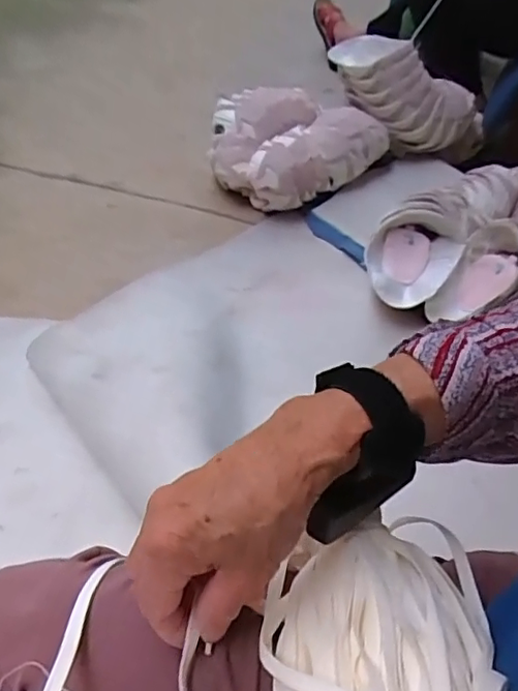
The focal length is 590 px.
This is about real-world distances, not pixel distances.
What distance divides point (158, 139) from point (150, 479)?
1021 mm

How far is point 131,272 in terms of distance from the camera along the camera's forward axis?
3.815ft

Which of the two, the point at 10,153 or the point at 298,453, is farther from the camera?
the point at 10,153

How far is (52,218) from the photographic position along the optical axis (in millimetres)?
1315

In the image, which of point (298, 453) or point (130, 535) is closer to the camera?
point (298, 453)

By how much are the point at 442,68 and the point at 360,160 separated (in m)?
0.745

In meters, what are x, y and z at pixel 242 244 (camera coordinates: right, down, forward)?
(-0.034, -0.209, 1.245)

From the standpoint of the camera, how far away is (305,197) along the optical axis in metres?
1.320

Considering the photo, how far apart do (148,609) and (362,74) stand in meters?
1.359

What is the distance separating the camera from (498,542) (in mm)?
824

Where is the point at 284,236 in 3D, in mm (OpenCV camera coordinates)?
(57, -235, 1293)

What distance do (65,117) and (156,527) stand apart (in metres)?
1.556

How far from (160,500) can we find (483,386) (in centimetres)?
16.9

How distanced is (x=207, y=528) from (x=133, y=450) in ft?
1.804

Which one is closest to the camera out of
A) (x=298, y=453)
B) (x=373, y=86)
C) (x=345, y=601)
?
(x=298, y=453)

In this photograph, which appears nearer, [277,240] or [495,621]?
[495,621]

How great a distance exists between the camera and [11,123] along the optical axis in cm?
154.7

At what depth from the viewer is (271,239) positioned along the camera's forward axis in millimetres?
1283

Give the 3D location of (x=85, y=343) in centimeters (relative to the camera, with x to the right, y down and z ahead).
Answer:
(-27.0, -0.2, 93.5)

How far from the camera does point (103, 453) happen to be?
806 millimetres

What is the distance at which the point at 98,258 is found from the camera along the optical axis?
112.8cm

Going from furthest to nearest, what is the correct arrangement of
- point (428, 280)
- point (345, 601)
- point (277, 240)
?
point (277, 240) > point (428, 280) > point (345, 601)

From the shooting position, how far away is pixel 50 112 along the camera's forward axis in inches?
62.76
